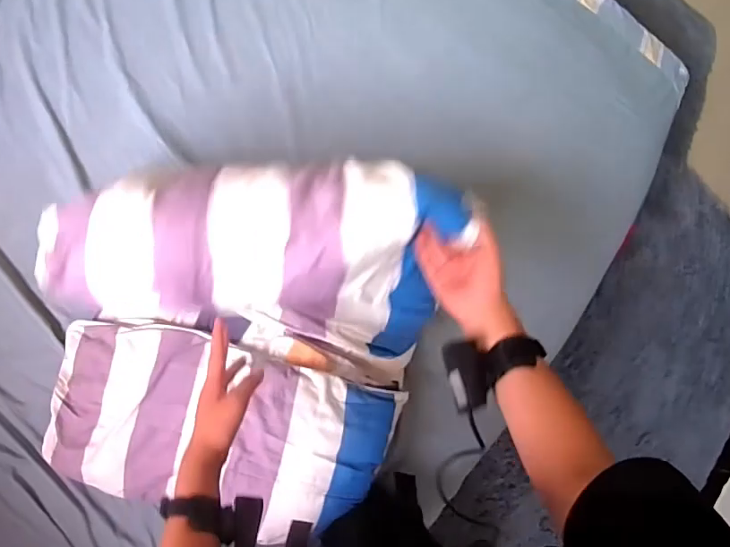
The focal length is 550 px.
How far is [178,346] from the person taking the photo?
0.796 metres

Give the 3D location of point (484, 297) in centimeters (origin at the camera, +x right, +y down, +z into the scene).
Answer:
(12.7, 2.6, 57.4)

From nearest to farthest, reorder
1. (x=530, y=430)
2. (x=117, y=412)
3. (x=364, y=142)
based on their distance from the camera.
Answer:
(x=530, y=430), (x=117, y=412), (x=364, y=142)

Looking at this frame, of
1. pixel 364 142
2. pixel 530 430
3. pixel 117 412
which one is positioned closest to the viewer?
pixel 530 430

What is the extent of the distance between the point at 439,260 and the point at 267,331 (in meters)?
0.328

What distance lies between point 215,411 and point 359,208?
0.862ft

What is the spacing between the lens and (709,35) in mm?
1760

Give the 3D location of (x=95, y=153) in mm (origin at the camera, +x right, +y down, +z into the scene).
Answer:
(-490, -223, 909)

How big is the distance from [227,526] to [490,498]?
1.099m

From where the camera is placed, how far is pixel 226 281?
0.636m

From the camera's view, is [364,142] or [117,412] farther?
[364,142]

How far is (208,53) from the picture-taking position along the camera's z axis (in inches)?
38.54

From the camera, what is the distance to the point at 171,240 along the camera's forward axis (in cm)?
58.1

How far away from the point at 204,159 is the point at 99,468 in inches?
21.83

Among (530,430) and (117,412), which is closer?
(530,430)

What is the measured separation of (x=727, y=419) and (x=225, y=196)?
1.780 metres

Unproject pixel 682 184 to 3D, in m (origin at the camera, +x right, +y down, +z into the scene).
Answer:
(1.040, -0.279, 1.563)

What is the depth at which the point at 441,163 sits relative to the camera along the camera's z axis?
993 mm

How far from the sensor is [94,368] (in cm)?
76.9

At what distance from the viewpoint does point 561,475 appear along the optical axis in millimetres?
452

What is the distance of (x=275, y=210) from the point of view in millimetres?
597

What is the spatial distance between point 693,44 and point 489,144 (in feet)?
4.778
